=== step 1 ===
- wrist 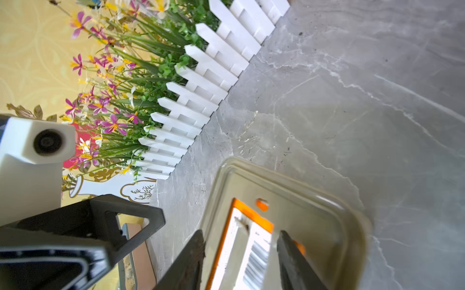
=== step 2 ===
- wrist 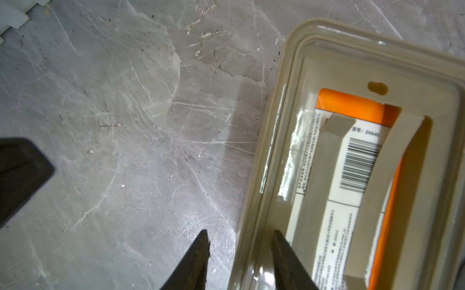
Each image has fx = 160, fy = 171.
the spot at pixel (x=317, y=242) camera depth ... 113 mm
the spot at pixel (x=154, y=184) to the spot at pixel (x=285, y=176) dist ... 150 mm
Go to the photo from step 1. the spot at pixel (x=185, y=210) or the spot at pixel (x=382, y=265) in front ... the spot at pixel (x=382, y=265)
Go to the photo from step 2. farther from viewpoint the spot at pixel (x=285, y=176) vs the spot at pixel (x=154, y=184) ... the spot at pixel (x=154, y=184)
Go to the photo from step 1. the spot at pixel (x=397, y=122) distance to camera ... 150 mm
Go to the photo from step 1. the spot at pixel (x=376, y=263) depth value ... 138 mm
